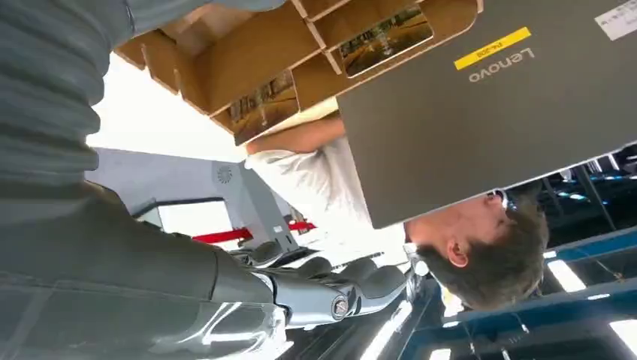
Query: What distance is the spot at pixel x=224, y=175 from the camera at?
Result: about 170.6 cm
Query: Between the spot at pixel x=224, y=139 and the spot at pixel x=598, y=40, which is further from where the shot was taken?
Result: the spot at pixel x=224, y=139
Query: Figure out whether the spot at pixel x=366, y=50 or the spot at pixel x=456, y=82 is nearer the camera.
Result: the spot at pixel x=366, y=50
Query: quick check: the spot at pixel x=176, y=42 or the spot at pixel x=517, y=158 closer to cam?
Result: the spot at pixel x=176, y=42
